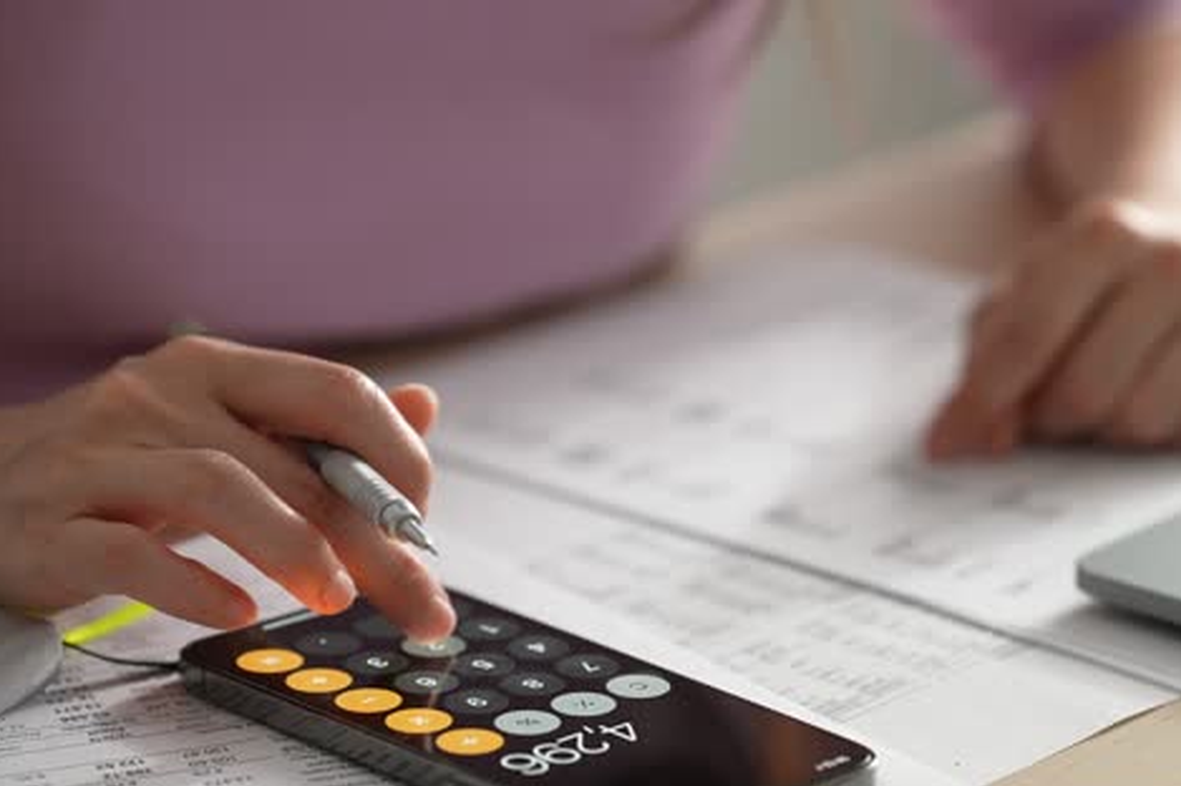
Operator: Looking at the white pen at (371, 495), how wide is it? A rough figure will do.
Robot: 1 cm
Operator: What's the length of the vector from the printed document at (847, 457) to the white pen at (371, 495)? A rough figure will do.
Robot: 22 cm
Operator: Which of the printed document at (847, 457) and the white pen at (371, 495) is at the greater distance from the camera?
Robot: the printed document
